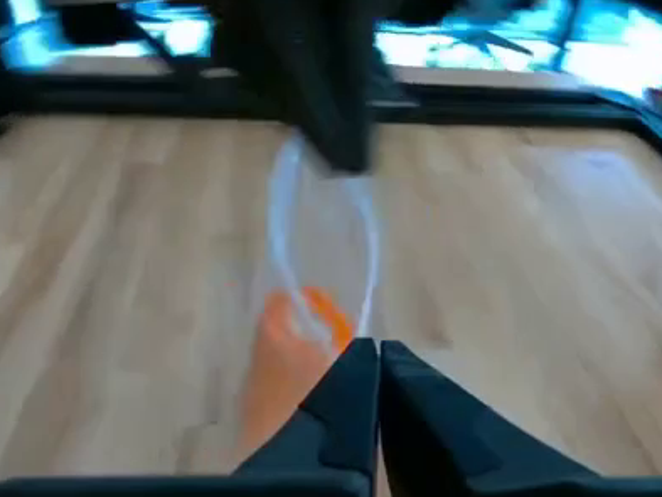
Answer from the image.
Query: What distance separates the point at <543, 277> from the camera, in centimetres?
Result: 43 centimetres.
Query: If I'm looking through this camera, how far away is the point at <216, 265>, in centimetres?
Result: 41 centimetres.
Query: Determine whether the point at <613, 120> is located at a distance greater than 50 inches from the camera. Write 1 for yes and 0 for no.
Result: 0
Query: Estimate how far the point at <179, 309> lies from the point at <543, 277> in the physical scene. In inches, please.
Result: 11 inches.
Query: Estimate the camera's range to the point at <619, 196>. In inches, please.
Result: 21 inches.
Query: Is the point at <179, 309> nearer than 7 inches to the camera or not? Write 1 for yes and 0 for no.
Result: 0
